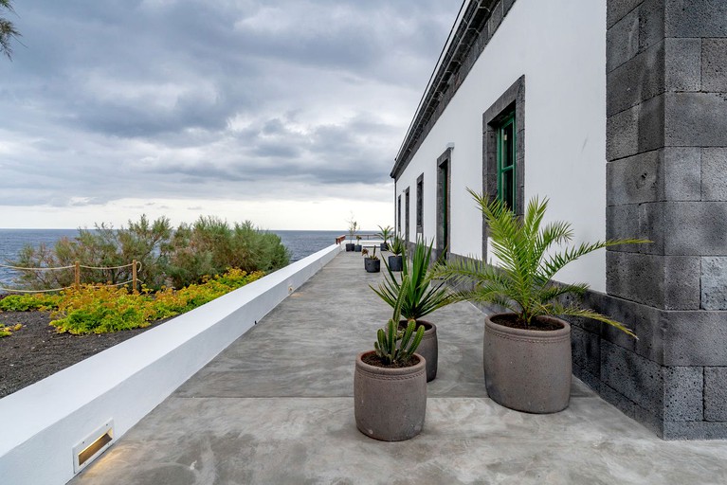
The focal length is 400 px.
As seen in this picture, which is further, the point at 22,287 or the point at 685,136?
the point at 22,287

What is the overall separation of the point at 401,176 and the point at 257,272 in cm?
1187

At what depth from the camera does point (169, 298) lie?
7055 mm

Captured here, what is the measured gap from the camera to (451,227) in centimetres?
923

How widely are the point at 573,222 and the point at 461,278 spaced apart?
132 centimetres

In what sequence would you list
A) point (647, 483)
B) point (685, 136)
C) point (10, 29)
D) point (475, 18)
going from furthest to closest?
1. point (475, 18)
2. point (10, 29)
3. point (685, 136)
4. point (647, 483)

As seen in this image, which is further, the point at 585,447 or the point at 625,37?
the point at 625,37

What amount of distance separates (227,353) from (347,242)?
74.9 feet

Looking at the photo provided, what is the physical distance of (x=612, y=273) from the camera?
318cm

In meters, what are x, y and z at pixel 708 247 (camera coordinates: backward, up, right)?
(-2.66, -0.03, 2.29)

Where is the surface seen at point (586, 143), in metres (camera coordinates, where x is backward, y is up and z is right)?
(-3.68, 0.91, 2.04)

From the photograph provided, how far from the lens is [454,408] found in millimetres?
3080

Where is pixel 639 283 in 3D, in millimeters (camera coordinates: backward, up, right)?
(-2875, -295, 1975)

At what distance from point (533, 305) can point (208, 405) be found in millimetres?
2689

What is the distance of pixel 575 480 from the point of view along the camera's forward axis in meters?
2.20

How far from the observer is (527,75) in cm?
502

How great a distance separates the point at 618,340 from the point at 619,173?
1.28 metres

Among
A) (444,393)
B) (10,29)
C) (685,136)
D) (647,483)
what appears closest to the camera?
(647,483)

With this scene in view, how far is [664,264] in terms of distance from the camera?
8.70ft

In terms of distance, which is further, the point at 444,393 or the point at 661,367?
the point at 444,393

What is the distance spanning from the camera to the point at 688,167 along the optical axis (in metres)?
2.66

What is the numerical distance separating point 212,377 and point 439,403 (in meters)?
2.08

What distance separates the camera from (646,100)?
2822 millimetres
